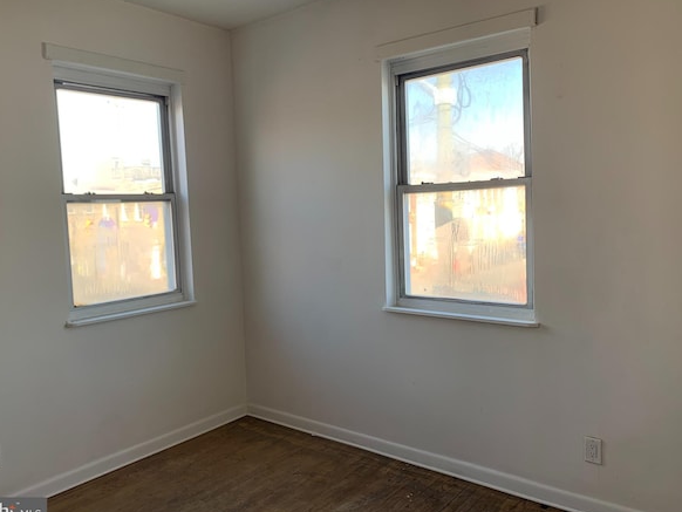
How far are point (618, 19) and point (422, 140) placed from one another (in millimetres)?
1120

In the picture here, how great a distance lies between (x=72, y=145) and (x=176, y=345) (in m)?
1.41

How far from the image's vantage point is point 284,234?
373 centimetres

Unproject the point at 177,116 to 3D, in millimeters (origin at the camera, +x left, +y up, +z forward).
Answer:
(1091, 930, 3582)

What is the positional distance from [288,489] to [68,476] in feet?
4.05

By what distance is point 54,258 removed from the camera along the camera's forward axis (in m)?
2.93

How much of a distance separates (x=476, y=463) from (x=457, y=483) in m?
0.15

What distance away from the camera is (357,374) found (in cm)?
344

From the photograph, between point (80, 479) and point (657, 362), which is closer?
point (657, 362)

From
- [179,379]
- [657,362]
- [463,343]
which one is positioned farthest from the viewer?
[179,379]

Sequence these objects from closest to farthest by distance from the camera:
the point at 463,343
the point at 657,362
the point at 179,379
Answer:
1. the point at 657,362
2. the point at 463,343
3. the point at 179,379

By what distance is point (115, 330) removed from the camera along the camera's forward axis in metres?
3.25

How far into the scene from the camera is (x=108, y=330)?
10.5ft

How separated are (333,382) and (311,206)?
1.16 m

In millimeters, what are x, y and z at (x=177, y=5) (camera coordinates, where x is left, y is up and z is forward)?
(1007, 1545, 3297)

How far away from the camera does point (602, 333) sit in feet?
8.28

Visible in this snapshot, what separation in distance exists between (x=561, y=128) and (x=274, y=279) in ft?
6.91

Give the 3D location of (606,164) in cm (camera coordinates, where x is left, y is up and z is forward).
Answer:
(-119, 41, 246)

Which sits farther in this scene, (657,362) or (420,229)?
(420,229)

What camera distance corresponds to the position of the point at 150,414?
11.3ft

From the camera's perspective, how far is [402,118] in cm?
319

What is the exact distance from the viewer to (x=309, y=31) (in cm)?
344
